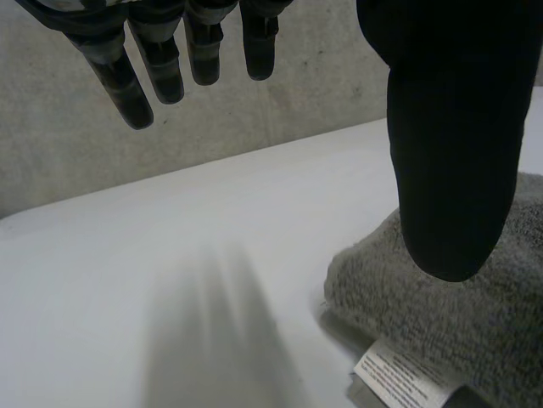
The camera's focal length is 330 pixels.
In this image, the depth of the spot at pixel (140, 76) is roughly 61.3 centimeters.
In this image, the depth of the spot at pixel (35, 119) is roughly 59.4 centimeters.
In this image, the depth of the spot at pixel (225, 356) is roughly 23.2 centimeters.
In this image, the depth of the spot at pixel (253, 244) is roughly 36.3 centimeters.
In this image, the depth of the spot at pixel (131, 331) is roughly 26.9 centimeters.
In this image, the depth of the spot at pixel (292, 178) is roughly 53.1 centimeters.
